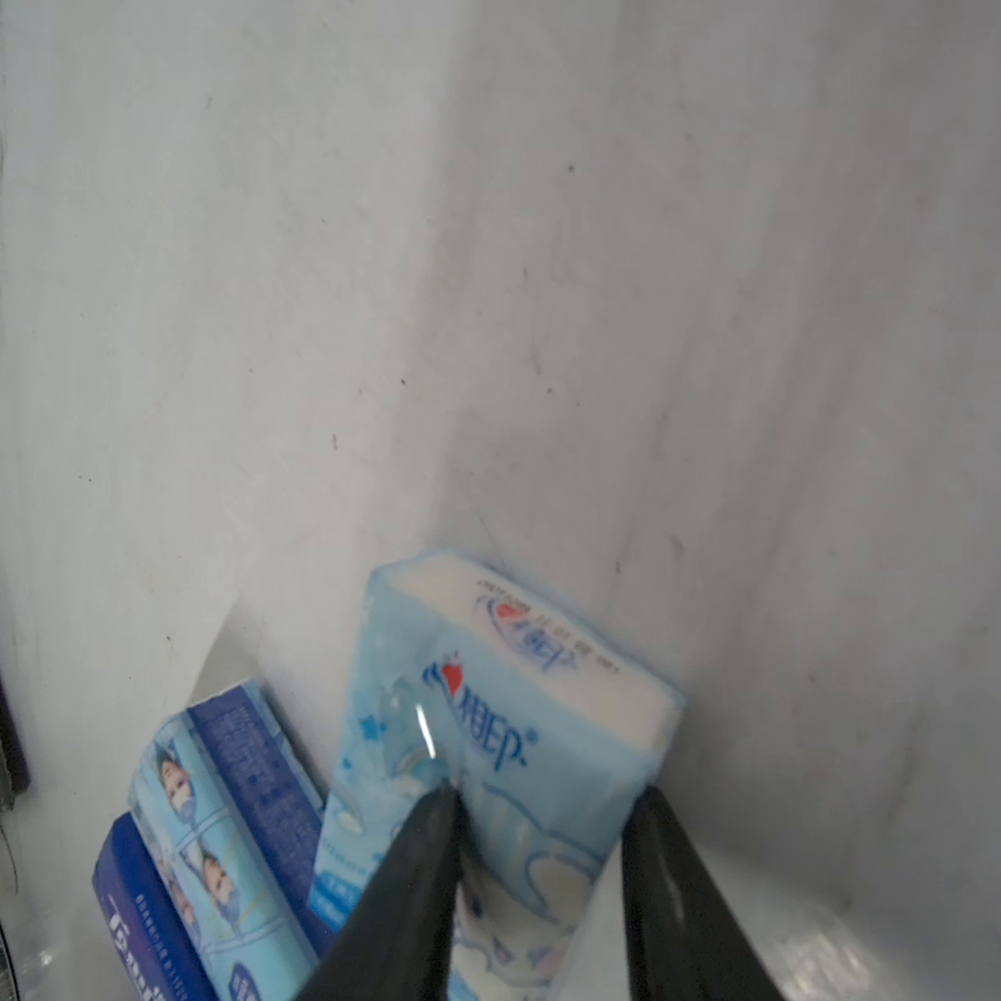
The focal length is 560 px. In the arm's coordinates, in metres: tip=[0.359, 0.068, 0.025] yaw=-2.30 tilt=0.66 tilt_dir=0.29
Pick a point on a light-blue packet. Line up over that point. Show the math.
Light-blue packet: at (492, 696)
Where the gripper would land: (542, 819)
Error right in the picture ≈ -0.001 m
Error up in the picture ≈ 0.025 m
Picture right, in the arm's axes = (cos(yaw), sin(yaw)) = (cos(-2.30), sin(-2.30)) = (-0.666, -0.746)
Picture up, in the arm's axes = (-sin(yaw), cos(yaw)) = (0.746, -0.666)
Move = error right · picture right + error up · picture up = -0.001 · (-0.666, -0.746) + 0.025 · (0.746, -0.666) = (0.019, -0.016) m
Goal = tip + move = (0.359, 0.068) + (0.019, -0.016) = (0.378, 0.052) m
Distance to move = √(0.019² + (-0.016)²) = 0.025 m
Lined up before the move (within 0.02 m)? 0.025 ≥ 0.02, so no
